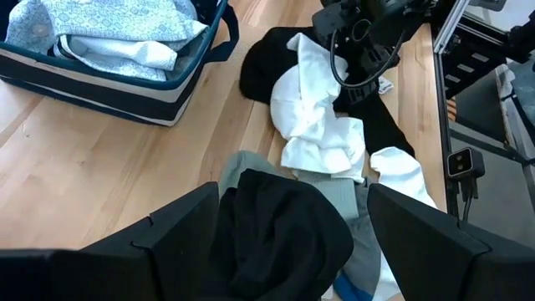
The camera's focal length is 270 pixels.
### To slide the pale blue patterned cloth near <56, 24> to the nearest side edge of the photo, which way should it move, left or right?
Left.

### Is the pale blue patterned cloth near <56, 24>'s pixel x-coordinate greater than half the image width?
No.

